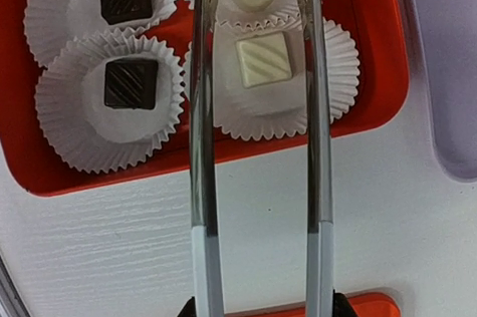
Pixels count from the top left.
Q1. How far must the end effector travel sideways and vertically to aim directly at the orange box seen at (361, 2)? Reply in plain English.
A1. Approximately 50 mm to the right and 78 mm up.

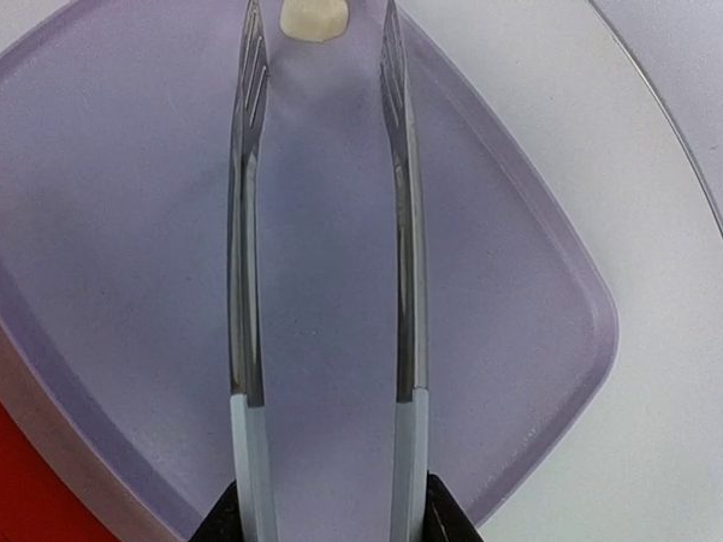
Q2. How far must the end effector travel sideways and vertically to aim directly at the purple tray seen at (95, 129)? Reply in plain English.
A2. Approximately 98 mm to the left and 84 mm up.

